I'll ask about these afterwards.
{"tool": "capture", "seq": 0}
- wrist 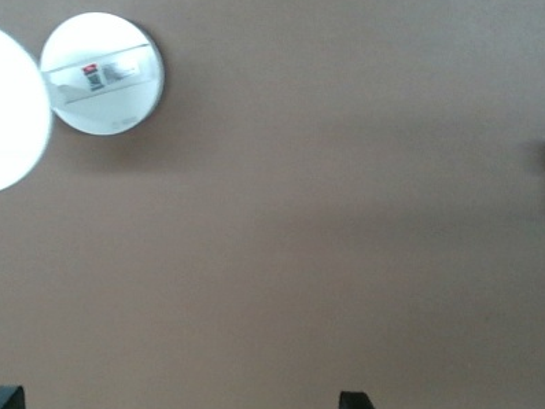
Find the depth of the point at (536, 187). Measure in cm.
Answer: The depth is 61.1 cm.
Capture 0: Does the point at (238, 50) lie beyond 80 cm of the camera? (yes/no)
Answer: no
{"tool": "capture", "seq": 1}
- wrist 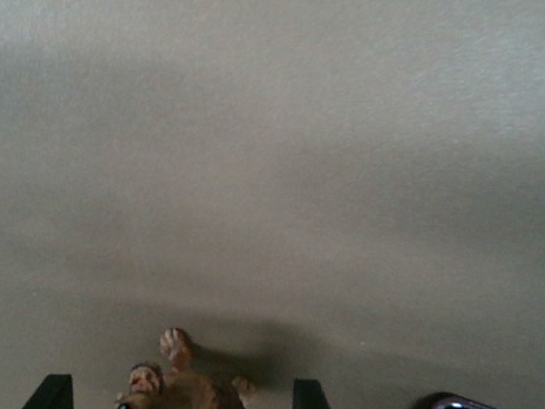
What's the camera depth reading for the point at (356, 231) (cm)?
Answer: Roughly 17.5 cm.
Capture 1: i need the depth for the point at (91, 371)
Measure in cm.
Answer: It's 18.6 cm away.
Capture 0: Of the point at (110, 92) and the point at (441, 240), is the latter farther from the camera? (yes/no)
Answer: yes
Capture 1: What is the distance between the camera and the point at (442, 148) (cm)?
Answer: Close to 17.0 cm.
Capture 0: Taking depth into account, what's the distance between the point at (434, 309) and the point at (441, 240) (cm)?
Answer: Around 8.5 cm, point to point.
